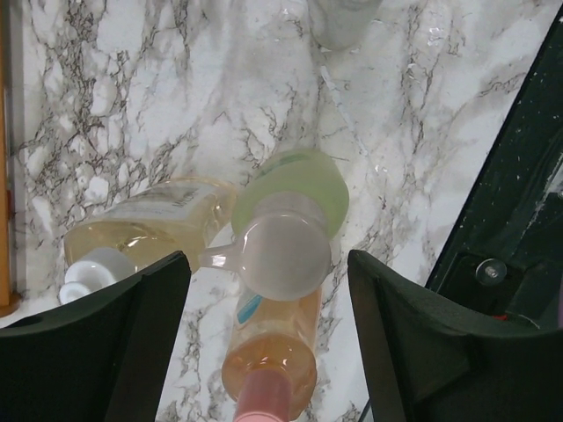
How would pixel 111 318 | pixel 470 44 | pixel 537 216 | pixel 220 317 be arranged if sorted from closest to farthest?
pixel 111 318, pixel 470 44, pixel 537 216, pixel 220 317

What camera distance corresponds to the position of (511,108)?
30.9 cm

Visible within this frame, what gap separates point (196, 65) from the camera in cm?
31.4

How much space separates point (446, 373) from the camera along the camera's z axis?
0.206 feet

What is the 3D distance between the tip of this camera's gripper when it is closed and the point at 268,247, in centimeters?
1.7

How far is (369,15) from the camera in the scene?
0.291 m

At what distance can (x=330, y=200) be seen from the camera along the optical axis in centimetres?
21.9

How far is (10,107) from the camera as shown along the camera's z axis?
33.2cm

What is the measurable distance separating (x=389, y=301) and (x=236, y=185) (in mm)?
268

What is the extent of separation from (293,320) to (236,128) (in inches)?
7.55

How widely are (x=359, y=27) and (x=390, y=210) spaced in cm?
16.8

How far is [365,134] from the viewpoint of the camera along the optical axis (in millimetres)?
324

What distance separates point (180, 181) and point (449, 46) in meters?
0.270

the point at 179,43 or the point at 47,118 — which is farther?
the point at 47,118

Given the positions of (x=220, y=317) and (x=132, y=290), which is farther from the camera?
(x=220, y=317)

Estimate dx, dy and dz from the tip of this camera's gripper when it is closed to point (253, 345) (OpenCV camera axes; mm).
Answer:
(-12, 60, 59)

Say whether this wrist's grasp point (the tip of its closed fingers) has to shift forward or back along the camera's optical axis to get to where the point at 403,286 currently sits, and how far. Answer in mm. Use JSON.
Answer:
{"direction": "back", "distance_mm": 48}

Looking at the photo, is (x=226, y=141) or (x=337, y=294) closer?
(x=226, y=141)

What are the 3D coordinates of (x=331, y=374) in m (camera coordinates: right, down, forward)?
(0.056, 0.191, 0.411)

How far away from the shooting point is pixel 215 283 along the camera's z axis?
383 millimetres

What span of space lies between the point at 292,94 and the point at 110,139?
0.185 metres

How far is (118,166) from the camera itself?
1.142ft

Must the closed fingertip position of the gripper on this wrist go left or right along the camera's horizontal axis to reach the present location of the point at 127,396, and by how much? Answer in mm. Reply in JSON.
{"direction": "left", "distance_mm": 34}

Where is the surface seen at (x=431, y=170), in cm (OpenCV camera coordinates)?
(14.1, -4.4, 33.0)

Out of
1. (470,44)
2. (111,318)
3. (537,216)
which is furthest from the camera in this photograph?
(537,216)

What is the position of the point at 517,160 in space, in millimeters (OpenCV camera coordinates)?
(220, -52, 322)

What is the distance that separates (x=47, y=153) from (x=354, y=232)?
324 mm
